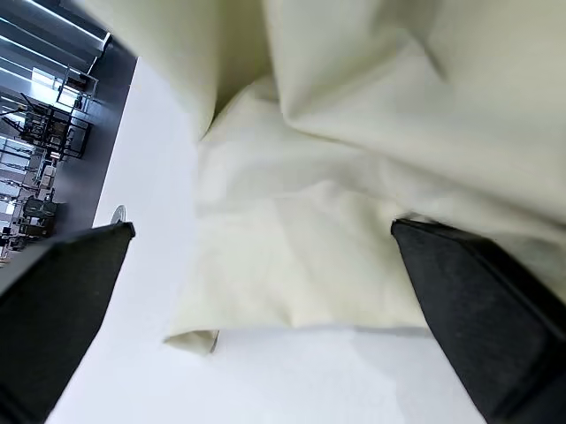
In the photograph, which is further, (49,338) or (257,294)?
(257,294)

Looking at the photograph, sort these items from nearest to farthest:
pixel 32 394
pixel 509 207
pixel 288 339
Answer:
pixel 32 394 < pixel 509 207 < pixel 288 339

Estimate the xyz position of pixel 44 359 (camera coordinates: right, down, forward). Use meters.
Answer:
(-0.052, 0.030, 0.058)

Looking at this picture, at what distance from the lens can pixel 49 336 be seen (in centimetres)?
6.0

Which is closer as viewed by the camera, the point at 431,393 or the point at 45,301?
the point at 45,301

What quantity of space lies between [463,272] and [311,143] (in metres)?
0.066

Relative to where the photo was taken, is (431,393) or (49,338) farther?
(431,393)

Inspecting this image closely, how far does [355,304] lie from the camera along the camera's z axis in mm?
92

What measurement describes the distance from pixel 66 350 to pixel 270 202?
84 millimetres

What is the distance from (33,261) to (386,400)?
109 mm

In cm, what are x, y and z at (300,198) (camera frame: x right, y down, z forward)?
(0.7, -1.0, 10.8)

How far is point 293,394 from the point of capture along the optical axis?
0.121 metres

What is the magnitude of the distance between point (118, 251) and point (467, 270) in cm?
10.0

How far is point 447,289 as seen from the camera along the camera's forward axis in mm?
67

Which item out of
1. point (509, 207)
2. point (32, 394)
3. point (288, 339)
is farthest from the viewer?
point (288, 339)

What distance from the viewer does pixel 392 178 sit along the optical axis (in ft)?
0.288

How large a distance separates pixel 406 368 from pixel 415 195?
0.058 metres

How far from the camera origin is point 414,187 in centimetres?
8.3

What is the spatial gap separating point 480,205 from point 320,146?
56mm

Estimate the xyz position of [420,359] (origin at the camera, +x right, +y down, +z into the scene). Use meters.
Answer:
(0.045, 0.045, 0.088)

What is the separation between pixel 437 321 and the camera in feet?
0.235

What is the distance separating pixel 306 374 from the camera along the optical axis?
4.66 inches

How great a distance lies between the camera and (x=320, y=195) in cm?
10.2
